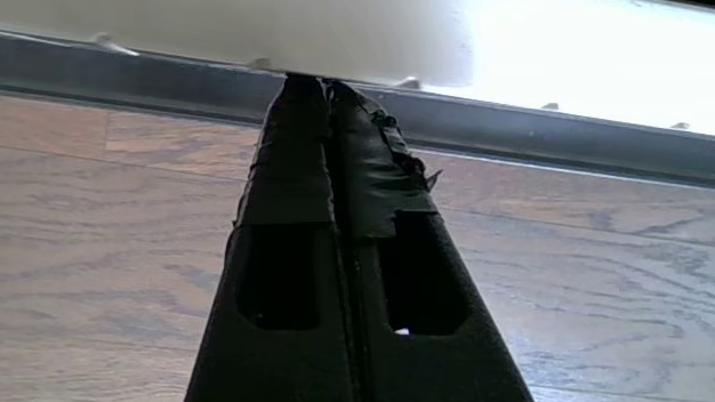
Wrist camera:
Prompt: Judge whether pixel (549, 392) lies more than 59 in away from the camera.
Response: No.

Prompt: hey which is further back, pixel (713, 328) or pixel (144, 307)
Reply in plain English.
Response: That would be pixel (713, 328).

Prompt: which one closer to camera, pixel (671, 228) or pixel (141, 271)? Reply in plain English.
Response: Pixel (141, 271).

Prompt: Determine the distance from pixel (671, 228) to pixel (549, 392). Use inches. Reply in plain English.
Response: Around 6.2 in.

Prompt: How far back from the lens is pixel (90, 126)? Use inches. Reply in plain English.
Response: 19.0 in from the camera.

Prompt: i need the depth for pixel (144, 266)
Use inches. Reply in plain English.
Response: Its depth is about 20.1 in.

